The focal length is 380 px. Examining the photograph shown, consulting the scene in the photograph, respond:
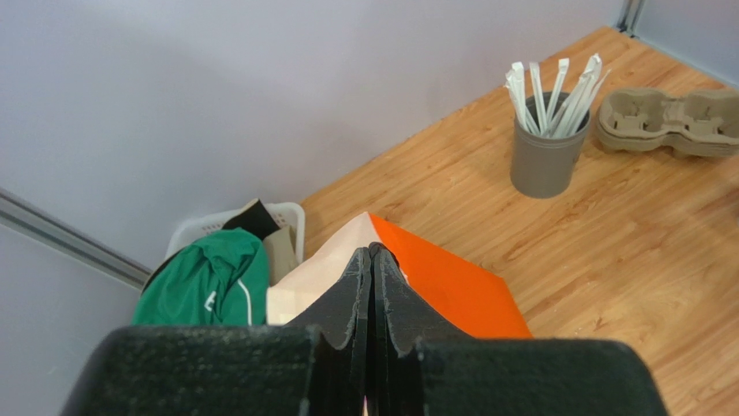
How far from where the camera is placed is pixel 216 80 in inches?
21.68

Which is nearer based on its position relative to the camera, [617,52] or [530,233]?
[530,233]

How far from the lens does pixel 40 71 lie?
1.476 ft

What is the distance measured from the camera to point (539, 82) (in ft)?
1.917

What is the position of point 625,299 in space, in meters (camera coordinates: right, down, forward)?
(0.373, 0.130, 0.553)

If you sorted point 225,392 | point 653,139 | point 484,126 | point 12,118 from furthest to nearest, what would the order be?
point 484,126
point 653,139
point 12,118
point 225,392

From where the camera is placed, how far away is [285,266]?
1.873 ft

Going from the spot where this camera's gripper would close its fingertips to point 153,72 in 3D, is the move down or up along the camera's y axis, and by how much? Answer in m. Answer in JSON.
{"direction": "up", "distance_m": 0.209}

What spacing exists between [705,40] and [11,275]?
4.166ft

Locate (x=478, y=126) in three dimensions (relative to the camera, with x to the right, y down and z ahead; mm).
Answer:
(221, -179, 793)

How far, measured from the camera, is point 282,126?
65.9 cm

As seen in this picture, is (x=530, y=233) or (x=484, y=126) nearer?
(x=530, y=233)

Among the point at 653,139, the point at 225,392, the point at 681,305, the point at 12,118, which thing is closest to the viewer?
the point at 225,392

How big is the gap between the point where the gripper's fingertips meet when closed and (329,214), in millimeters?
626

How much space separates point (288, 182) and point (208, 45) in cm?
30.0

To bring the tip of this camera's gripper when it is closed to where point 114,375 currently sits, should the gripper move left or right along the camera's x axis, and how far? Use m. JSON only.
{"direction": "left", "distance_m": 0.021}

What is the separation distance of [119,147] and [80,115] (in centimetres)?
6.5

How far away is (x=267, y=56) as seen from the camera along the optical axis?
0.562 meters

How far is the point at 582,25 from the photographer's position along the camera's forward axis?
82.9cm

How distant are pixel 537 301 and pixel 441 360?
2.020 feet

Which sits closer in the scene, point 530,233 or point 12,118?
point 12,118

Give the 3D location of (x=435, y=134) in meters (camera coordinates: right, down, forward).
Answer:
(0.130, -0.166, 0.811)

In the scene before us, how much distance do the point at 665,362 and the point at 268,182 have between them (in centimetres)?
69.3

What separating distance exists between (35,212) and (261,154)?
34.2 centimetres

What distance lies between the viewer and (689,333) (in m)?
0.511

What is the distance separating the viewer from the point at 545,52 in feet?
2.745

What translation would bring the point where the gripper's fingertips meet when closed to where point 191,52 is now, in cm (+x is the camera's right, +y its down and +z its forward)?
(-25.1, -23.8, 36.2)
